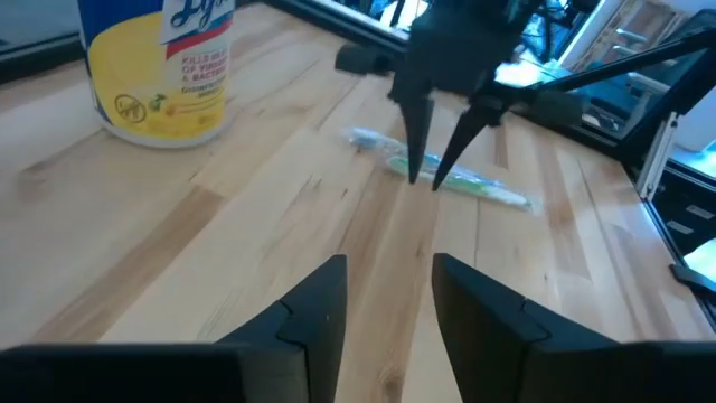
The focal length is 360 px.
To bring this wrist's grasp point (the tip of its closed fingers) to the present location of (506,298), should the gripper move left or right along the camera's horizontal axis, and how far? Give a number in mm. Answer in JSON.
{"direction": "right", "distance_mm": 20}

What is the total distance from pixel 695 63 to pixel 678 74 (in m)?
0.023

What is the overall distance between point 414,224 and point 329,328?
285mm

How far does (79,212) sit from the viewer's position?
25.0 cm

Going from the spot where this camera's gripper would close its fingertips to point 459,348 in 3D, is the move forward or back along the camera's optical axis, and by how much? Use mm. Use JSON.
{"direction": "back", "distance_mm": 24}

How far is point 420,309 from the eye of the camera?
0.927 feet

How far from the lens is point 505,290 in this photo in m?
0.079

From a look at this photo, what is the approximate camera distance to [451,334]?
90 mm

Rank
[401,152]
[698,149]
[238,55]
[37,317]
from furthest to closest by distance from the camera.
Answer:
1. [698,149]
2. [238,55]
3. [401,152]
4. [37,317]

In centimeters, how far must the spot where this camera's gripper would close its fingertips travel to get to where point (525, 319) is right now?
4.8

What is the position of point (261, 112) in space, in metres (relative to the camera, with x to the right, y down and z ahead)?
(-0.111, -0.104, 0.407)

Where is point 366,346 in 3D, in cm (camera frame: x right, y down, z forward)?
(0.4, 9.6, 24.6)

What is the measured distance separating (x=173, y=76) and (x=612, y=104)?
244.2cm

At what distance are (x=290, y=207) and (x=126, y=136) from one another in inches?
5.87

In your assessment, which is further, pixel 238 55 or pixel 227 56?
pixel 238 55

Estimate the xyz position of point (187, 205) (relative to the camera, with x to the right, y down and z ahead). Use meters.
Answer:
(-0.136, 0.000, 0.283)

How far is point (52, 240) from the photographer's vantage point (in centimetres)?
23.0

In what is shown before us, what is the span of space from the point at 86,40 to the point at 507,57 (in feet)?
0.947

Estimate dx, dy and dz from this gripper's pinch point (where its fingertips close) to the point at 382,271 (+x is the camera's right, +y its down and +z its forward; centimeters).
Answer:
(0.8, 3.5, 18.8)

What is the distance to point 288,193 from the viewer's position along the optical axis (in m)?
0.329

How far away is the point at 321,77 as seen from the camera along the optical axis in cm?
51.4

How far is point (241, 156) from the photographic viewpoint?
1.129 feet

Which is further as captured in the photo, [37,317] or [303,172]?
[303,172]

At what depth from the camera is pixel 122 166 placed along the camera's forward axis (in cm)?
29.1

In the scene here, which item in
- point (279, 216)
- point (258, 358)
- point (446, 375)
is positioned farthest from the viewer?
point (279, 216)

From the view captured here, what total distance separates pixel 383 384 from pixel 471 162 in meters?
0.325

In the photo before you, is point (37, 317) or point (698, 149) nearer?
point (37, 317)
